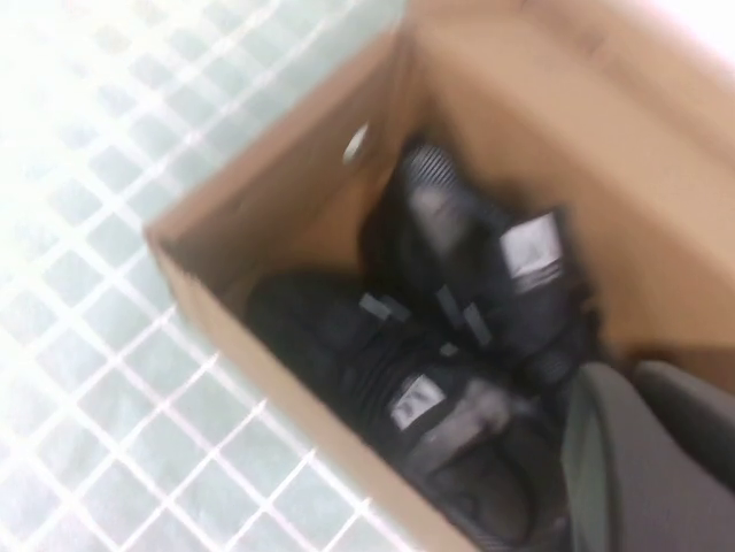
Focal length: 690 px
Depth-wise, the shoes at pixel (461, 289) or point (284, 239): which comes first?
The shoes at pixel (461, 289) is nearer the lens.
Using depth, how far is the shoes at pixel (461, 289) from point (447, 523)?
Around 0.155 metres, point to point.
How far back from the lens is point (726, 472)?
Point (726, 472) sits about 0.068 metres away.
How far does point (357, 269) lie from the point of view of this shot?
Looks like 0.529 metres.
